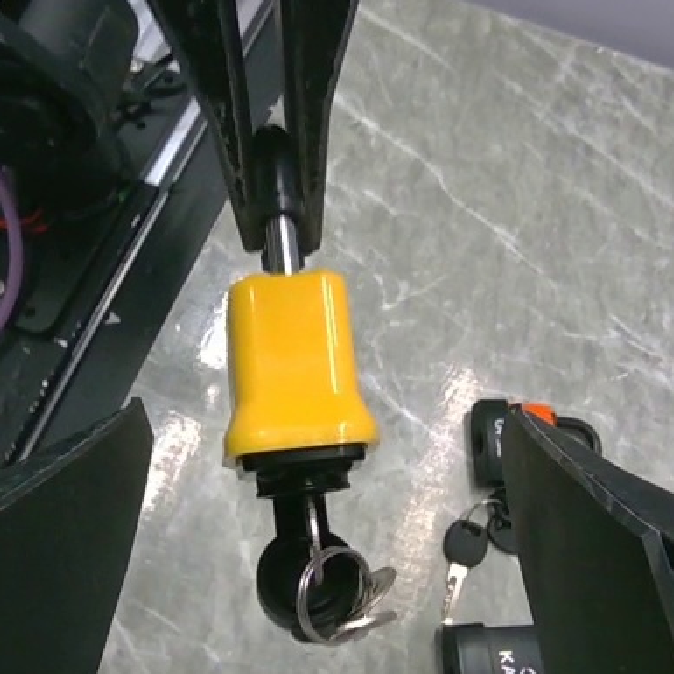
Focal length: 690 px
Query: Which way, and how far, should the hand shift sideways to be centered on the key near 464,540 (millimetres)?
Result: I'd say 67 mm right.
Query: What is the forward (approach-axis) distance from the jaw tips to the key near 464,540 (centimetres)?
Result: Still 7.3 cm.
